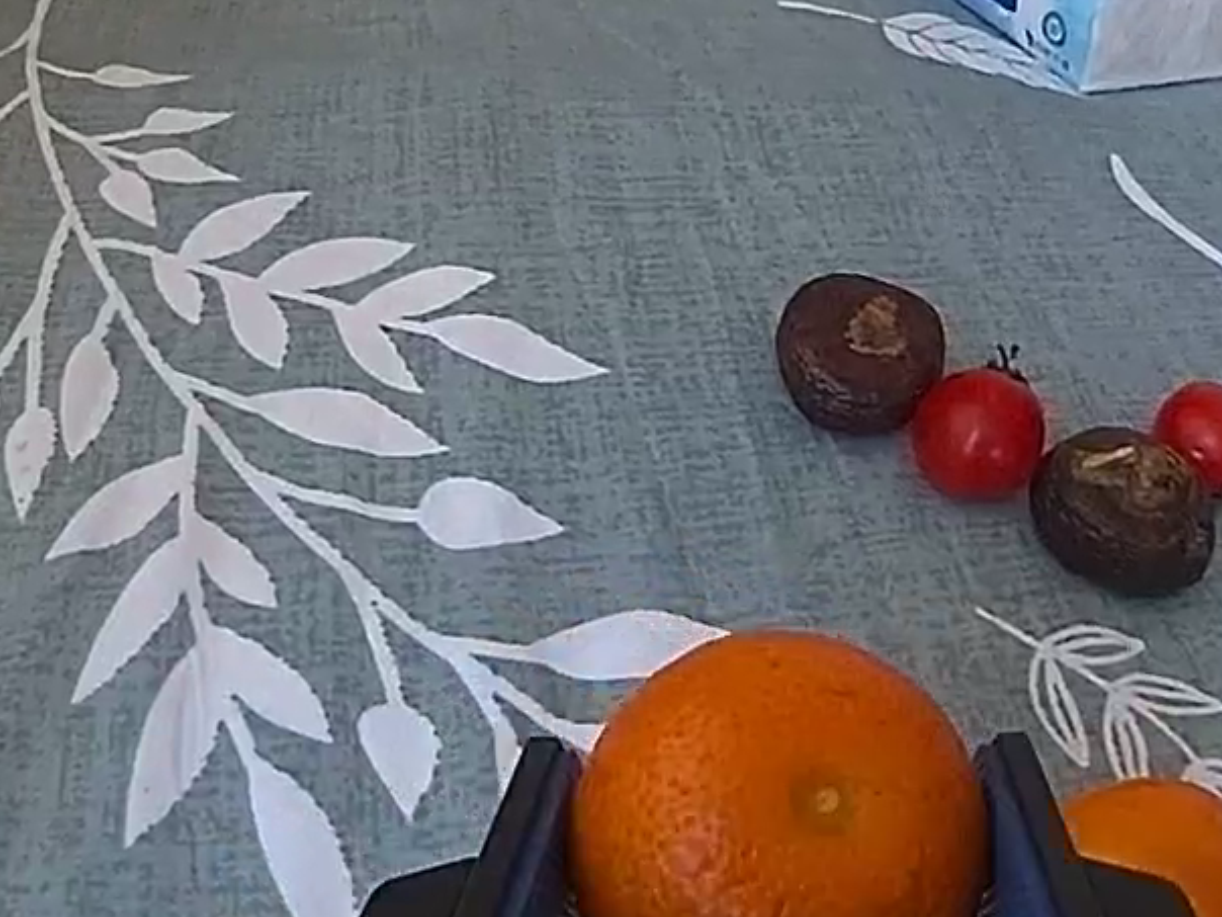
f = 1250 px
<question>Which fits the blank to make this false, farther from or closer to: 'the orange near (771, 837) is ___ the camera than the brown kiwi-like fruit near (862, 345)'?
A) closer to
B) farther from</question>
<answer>B</answer>
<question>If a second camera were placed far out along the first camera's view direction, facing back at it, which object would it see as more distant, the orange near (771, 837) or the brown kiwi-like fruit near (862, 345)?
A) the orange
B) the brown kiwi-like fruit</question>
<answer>A</answer>
